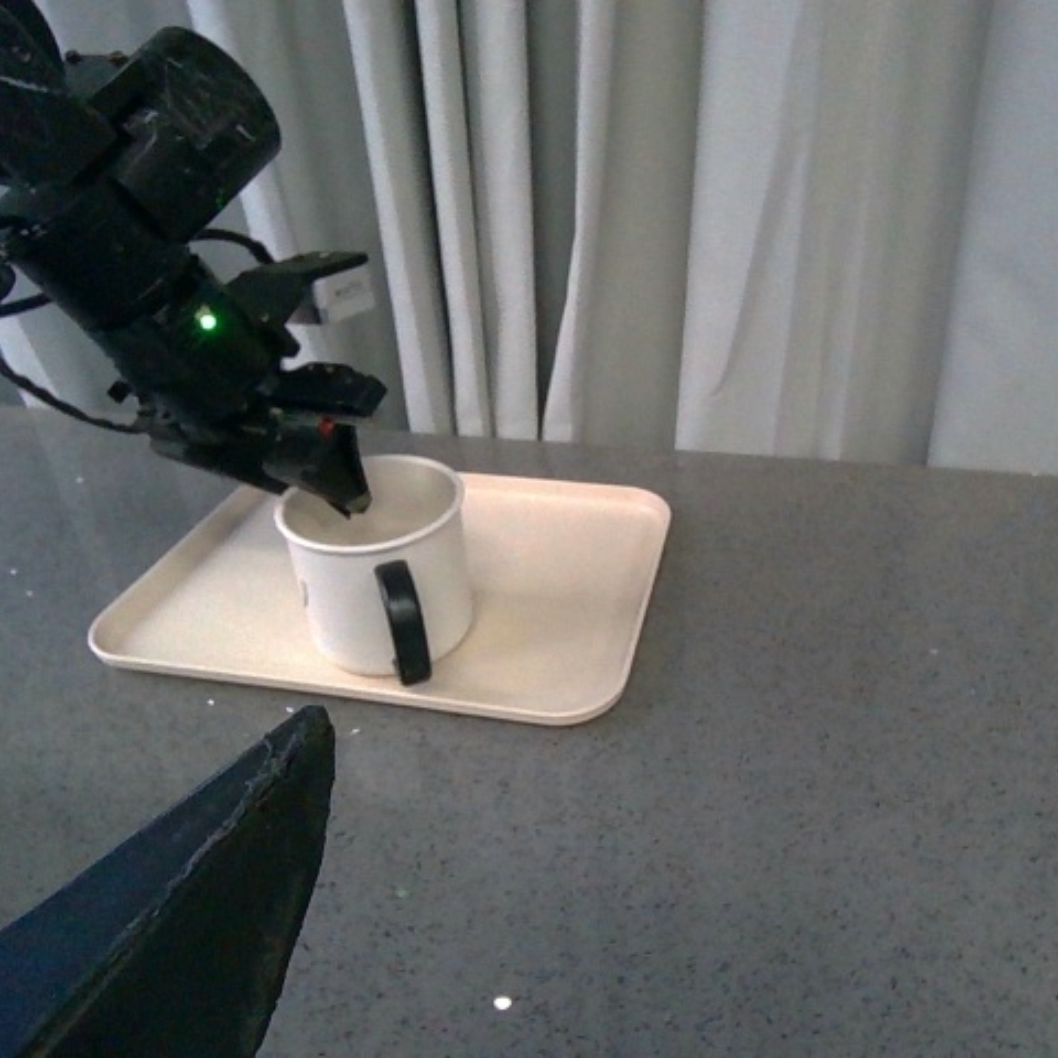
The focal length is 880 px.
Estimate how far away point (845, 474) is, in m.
0.654
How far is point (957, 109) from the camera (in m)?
0.530
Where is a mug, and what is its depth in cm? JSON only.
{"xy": [384, 574], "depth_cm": 41.0}
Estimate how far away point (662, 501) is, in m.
0.595
